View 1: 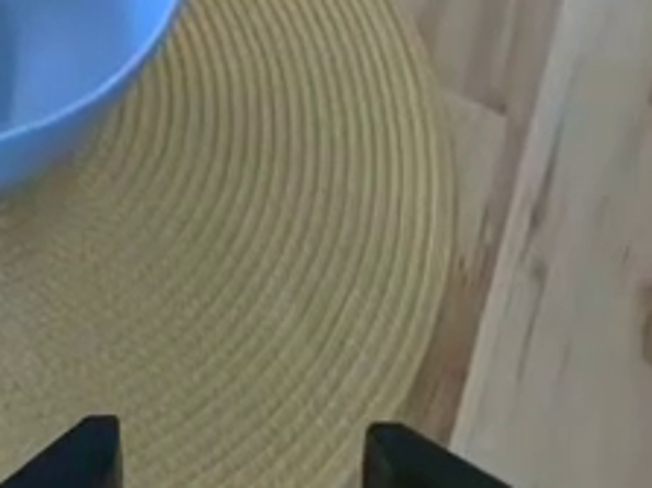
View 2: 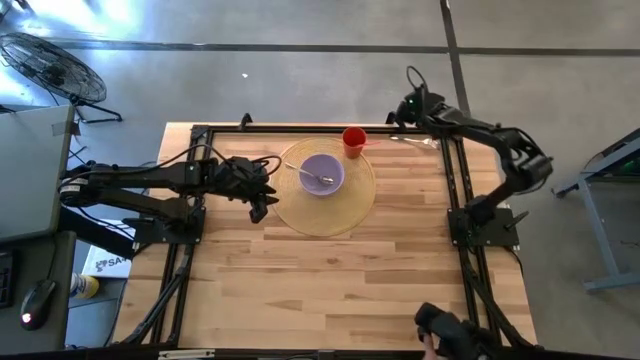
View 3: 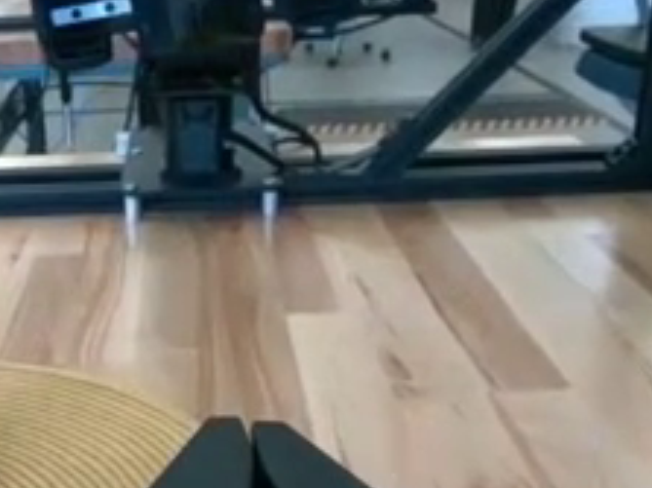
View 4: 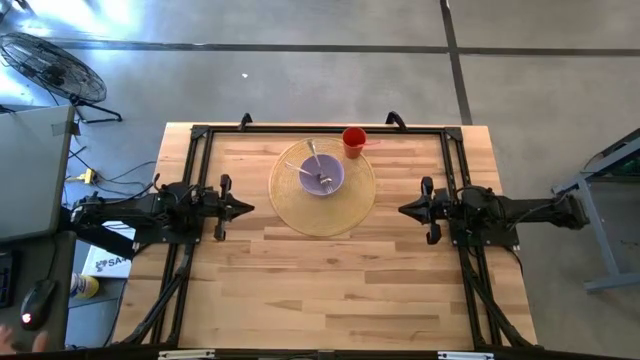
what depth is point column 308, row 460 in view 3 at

That's 3.7 in.

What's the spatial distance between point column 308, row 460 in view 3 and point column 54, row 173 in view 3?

My estimate is 29.2 in.

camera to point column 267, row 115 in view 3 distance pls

It's 31.0 in away.

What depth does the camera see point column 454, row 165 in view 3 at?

Approximately 32.2 in.

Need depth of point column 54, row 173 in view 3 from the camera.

Its depth is about 31.2 in.

